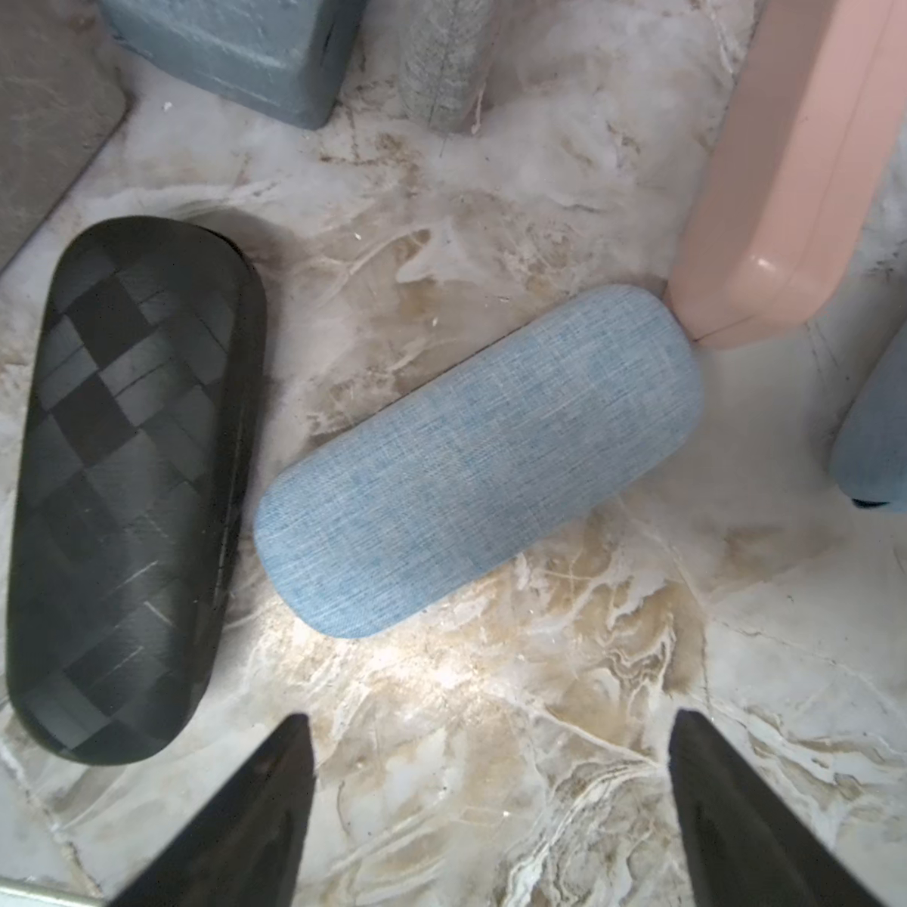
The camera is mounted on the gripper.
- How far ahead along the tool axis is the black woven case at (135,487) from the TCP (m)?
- 0.065m
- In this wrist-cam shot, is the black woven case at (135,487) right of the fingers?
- No
